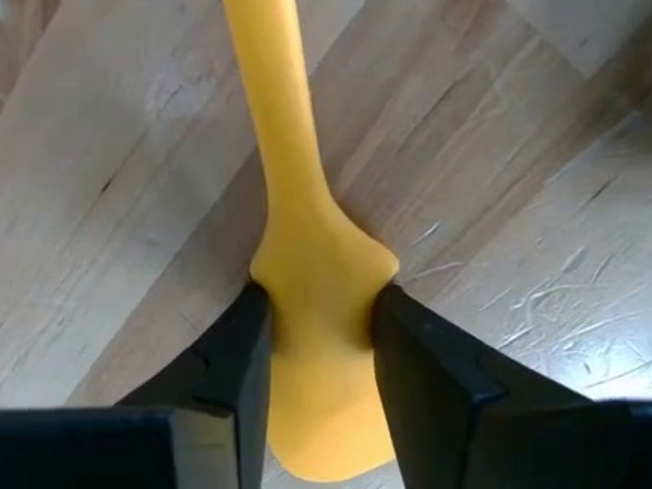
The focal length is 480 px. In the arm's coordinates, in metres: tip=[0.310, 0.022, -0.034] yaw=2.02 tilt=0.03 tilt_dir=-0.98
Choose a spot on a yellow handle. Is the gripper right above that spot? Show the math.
Yellow handle: at (321, 266)
Going straight down, the gripper lands at: (325, 300)
Gap right in the picture ≈ -0.003 m
Gap up in the picture ≈ 0.021 m
Picture right, in the arm's axes = (cos(yaw), sin(yaw)) = (cos(2.02), sin(2.02)) = (-0.434, 0.901)
Picture up, in the arm's axes = (-sin(yaw), cos(yaw)) = (-0.901, -0.434)
Move = gap right · picture right + gap up · picture up = -0.003 · (-0.434, 0.901) + 0.021 · (-0.901, -0.434) = (-0.018, -0.012) m
Goal = tip + move = (0.310, 0.022) + (-0.018, -0.012) = (0.292, 0.010) m
Distance to move = √((-0.018)² + (-0.012)²) = 0.022 m
Lined up (within 0.02 m)? 0.022 ≥ 0.02, so no
